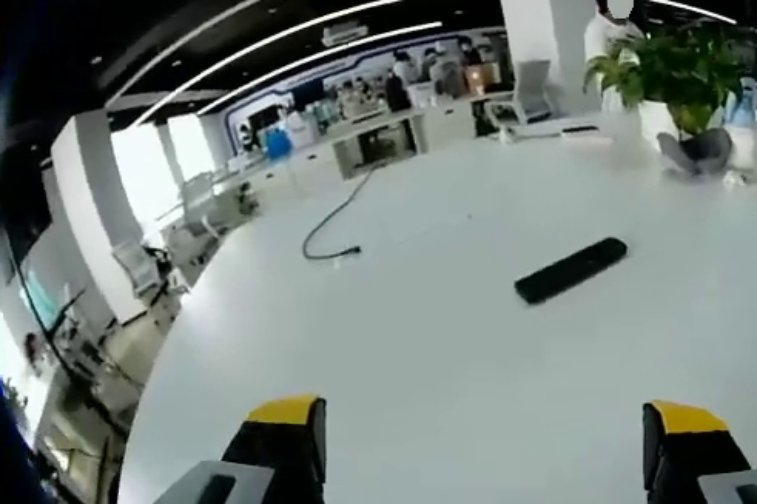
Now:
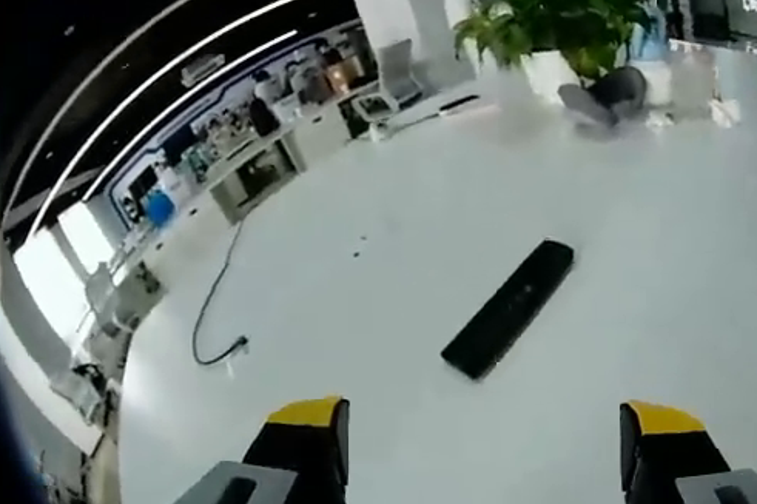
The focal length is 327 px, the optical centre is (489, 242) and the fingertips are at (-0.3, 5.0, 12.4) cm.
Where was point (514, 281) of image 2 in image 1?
[580, 255]
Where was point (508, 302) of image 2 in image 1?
[571, 266]
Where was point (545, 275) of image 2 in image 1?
[602, 257]
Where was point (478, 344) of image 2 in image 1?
[541, 284]
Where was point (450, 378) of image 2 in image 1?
[513, 302]
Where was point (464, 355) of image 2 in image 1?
[529, 289]
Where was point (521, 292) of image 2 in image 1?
[584, 262]
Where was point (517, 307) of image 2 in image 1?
[576, 270]
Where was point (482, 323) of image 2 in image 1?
[549, 273]
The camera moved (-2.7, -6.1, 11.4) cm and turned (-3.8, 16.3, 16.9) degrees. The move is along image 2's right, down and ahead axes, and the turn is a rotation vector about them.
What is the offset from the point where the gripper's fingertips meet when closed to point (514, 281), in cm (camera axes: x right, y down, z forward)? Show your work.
Match in image 1: (580, 255)
Lens distortion: small
Without the rotation = (580, 255) rotated by (3.8, -16.3, -16.9) degrees = (483, 221)
Shift in y = 221 − 281 = -60 px
Pixels from centre = 221 − 242 = -21 px
Depth = (focal length × move down − pixels from centre × move ahead) / shift = (327 × (-6.1) − (-21) × 11.4) / (-60) = (-1994.7 − (-239.4)) / (-60) = -1755.3 / (-60) = 29.3 cm
Right of the camera = (x − centre x) × depth / focal length = (514 − 489) × 29.3 / 327 = 2.2 cm
Down from the camera = (y − centre y) × depth / focal length = (281 − 242) × 29.3 / 327 = 3.5 cm
From the fingertips = (right, down, depth) − fingertips = (2.2, 3.5, 29.3) − (-0.3, 5.0, 12.4) = (2.5, -1.5, 16.9) cm
Is that point where the fingertips would close? no
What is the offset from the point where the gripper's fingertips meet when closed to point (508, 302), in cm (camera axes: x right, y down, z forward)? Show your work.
Match in image 1: (571, 266)
Lens distortion: small
Without the rotation = (571, 266) rotated by (3.8, -16.3, -16.9) degrees = (478, 233)
Shift in y = 233 − 302 = -69 px
Pixels from centre = 233 − 242 = -9 px
Depth = (focal length × move down − pixels from centre × move ahead) / shift = (327 × (-6.1) − (-9) × 11.4) / (-69) = (-1994.7 − (-102.6)) / (-69) = -1892.1 / (-69) = 27.4 cm
Right of the camera ≈ 1.6 cm
Down from the camera ≈ 5.2 cm
From the fingertips = (right, down, depth) − fingertips = (1.6, 5.2, 27.4) − (-0.3, 5.0, 12.4) = (1.9, 0.2, 15.0) cm
Is that point where the fingertips would close? no
